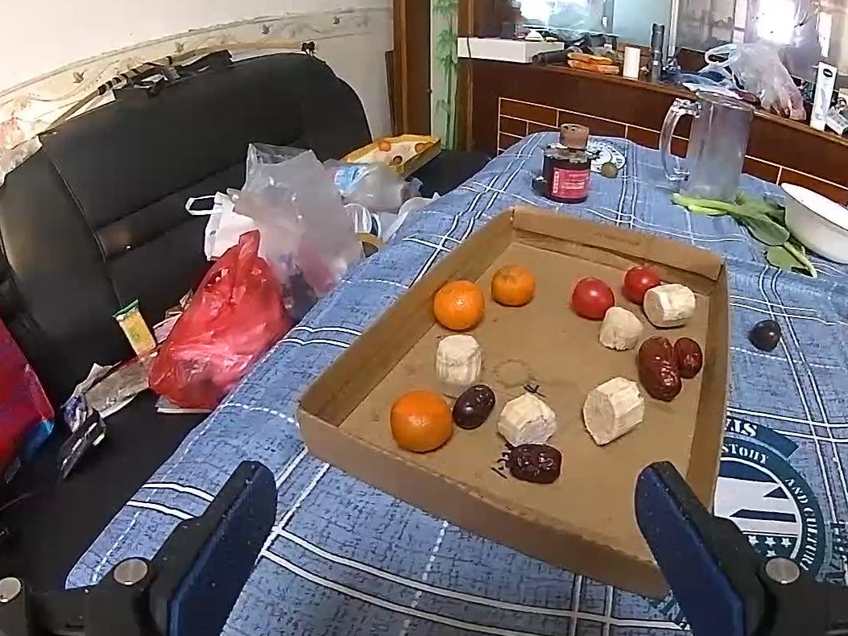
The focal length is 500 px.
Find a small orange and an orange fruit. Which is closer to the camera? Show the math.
Small orange: pixel (510, 285), depth ≈ 36.2 cm
Orange fruit: pixel (420, 416), depth ≈ 25.1 cm
Compare the depths: 25.1 < 36.2
Answer: orange fruit
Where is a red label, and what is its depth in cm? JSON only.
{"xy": [568, 183], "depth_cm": 54.8}
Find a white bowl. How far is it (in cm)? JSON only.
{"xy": [819, 223], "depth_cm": 44.9}
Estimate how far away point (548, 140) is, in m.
0.76
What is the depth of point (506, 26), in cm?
125.0
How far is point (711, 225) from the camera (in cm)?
53.1
